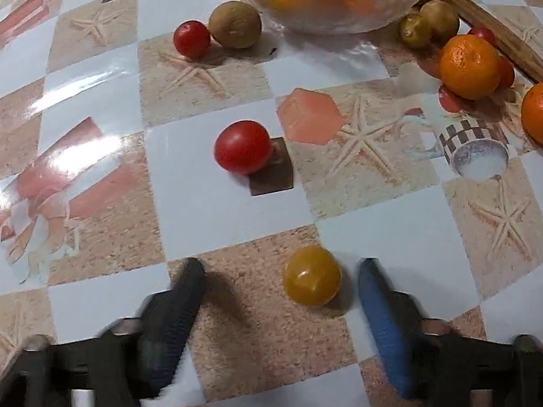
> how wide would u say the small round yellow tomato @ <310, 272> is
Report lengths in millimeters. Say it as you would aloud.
Twenty-one millimetres
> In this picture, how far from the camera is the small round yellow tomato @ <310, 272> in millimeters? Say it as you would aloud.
One hundred twelve millimetres
